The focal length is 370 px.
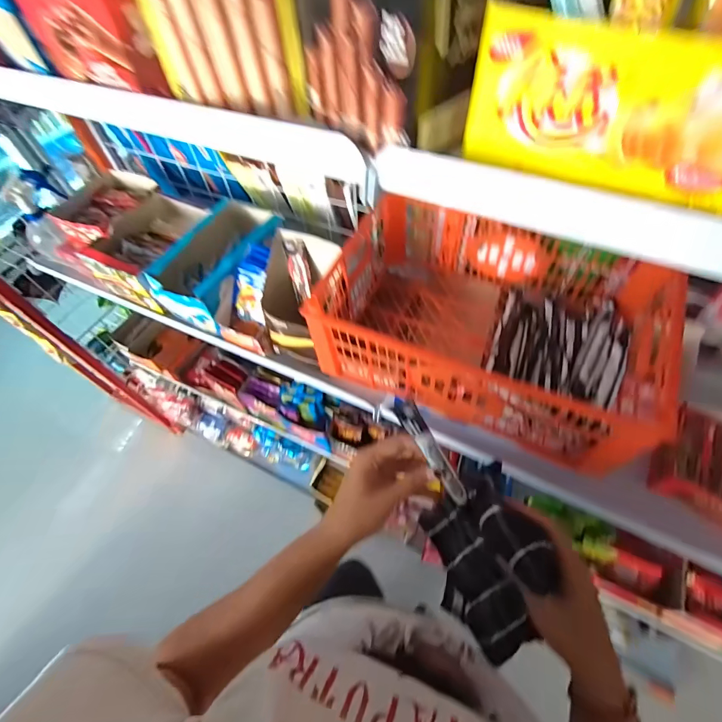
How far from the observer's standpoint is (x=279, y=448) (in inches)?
46.80

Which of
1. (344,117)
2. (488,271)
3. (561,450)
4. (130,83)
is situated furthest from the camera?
(488,271)

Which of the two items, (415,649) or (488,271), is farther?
(488,271)

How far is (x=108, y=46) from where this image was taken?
287 mm

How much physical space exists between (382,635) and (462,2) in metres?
0.518

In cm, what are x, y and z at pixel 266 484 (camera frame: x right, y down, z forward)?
(-40.4, 52.9, 158.1)

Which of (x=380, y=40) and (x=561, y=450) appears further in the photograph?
(x=561, y=450)

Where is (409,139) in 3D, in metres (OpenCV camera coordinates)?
(0.031, -0.143, 0.239)

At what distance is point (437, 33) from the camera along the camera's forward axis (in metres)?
0.198

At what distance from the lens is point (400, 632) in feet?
1.292

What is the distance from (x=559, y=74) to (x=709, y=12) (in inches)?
3.42

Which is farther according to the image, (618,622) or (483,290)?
(618,622)

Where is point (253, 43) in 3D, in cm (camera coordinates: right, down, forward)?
(-7.7, -22.6, 26.4)

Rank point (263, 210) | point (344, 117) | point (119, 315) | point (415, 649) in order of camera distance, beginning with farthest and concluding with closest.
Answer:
point (119, 315)
point (263, 210)
point (415, 649)
point (344, 117)

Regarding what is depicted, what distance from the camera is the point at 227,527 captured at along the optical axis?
1.602 metres

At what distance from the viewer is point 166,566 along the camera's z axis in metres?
1.566

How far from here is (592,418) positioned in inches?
15.15

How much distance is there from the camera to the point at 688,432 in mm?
486

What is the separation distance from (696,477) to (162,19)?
720mm

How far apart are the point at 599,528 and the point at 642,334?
38.4 centimetres

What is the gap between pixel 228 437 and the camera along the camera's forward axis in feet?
4.119

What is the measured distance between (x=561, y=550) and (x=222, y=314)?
578 millimetres

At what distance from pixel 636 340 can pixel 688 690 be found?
1.186 metres
